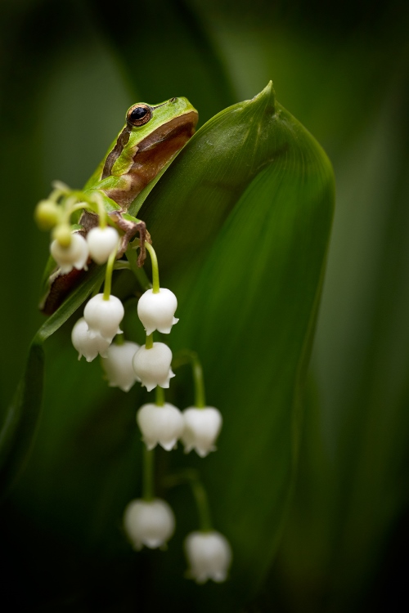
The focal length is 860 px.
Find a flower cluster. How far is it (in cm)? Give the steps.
Position in the image: (141, 370)
Opposite edges: (59, 184), (213, 579)
Span in the image = √((213 - 59)² + (579 - 184)²) = 424 px
Actual span ≈ 6.5 cm
Distance = focal length × actual span / span in the image = 860 × 6.5 / 424 = 13.2 cm
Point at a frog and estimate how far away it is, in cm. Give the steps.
Position in the image: (125, 181)
Opposite edges: (43, 312), (181, 96)
Span in the image = √((181 - 43)² + (312 - 96)²) = 256 px
Actual span ≈ 4.2 cm
Distance = focal length × actual span / span in the image = 860 × 4.2 / 256 = 14.1 cm
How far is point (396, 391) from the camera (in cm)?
17.8
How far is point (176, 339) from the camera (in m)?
0.147
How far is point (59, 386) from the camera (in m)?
0.147
